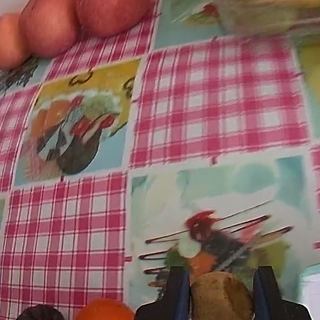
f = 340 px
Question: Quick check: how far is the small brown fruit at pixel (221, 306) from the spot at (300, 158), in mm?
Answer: Around 120 mm, point to point.

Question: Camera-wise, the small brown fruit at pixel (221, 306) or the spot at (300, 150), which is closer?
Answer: The small brown fruit at pixel (221, 306) is closest.

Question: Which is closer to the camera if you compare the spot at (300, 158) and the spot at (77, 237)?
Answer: The nearer one is the spot at (300, 158).

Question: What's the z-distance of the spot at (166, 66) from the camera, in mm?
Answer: Its depth is about 279 mm.

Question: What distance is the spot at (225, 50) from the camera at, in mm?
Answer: Maybe 267 mm.

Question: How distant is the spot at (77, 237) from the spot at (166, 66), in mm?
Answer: Around 155 mm.

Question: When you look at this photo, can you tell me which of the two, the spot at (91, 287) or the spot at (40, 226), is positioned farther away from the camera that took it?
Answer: That would be the spot at (40, 226).

